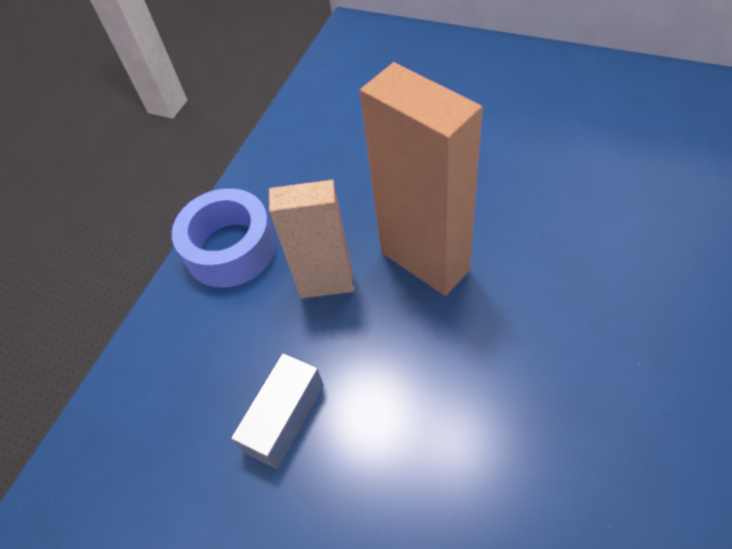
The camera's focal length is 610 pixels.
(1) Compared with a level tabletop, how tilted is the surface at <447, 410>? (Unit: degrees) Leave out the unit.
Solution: 0
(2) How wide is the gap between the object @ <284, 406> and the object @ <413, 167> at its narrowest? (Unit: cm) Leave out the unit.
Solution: 16.6
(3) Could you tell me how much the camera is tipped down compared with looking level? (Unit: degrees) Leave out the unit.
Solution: 56
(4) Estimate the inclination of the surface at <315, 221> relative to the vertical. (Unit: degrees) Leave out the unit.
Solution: 0
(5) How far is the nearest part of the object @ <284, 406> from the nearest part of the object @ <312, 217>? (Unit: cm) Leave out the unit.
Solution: 9.1
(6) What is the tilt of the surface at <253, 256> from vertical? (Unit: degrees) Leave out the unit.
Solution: 1
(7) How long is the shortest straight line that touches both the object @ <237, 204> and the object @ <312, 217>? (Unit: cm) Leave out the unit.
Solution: 4.6
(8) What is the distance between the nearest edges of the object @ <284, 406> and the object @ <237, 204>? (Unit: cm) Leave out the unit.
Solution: 13.4
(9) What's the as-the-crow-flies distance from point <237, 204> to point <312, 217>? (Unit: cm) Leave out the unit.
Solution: 18.6
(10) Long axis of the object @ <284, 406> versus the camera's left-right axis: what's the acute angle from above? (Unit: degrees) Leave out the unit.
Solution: 64
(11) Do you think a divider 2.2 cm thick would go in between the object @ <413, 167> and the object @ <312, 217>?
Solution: yes
